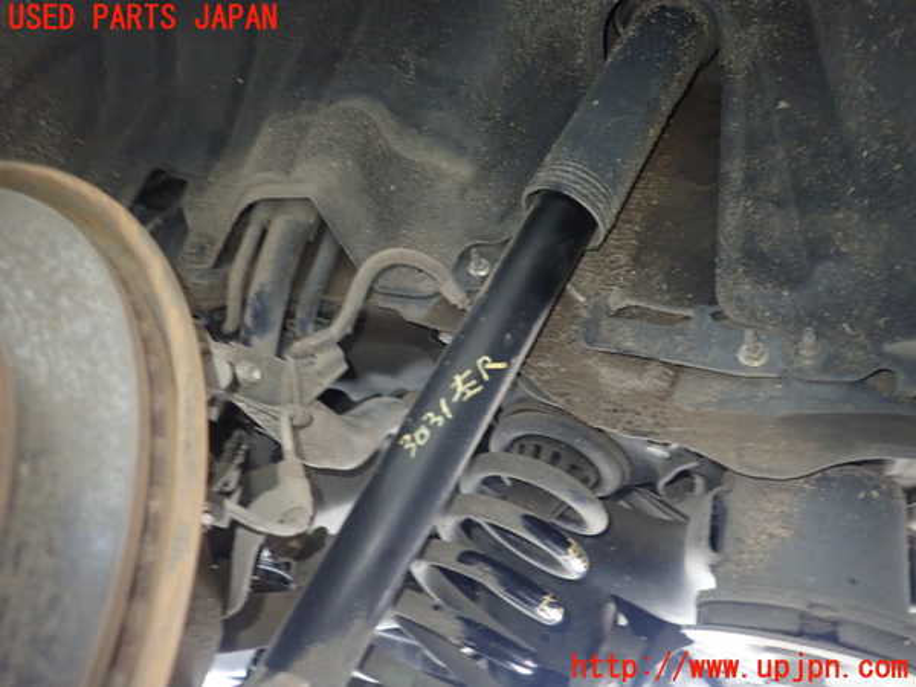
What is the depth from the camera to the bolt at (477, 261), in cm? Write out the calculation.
Opposite edges: (479, 247), (479, 278)
True span across the view ~ 2.5 cm
Span in the image = 278 - 247 = 31 px
Focal length ~ 660 px
Distance from the camera = focal length * true span / span in the image = 660 * 2.5 / 31 = 53.2 cm
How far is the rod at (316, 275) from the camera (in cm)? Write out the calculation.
Opposite edges: (331, 233), (298, 336)
True span across the view ~ 9.4 cm
Span in the image = sqrt((331 - 298)**2 + (336 - 233)**2) = 108 px
Distance from the camera = focal length * true span / span in the image = 660 * 9.4 / 108 = 57.4 cm
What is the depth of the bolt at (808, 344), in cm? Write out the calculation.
Opposite edges: (806, 327), (809, 361)
True span across the view ~ 2.3 cm
Span in the image = sqrt((809 - 806)**2 + (361 - 327)**2) = 34 px
Distance from the camera = focal length * true span / span in the image = 660 * 2.3 / 34 = 44.6 cm
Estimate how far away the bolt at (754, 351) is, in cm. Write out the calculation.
Opposite edges: (752, 330), (752, 368)
True span across the view ~ 2.6 cm
Span in the image = 368 - 330 = 38 px
Distance from the camera = focal length * true span / span in the image = 660 * 2.6 / 38 = 45.2 cm
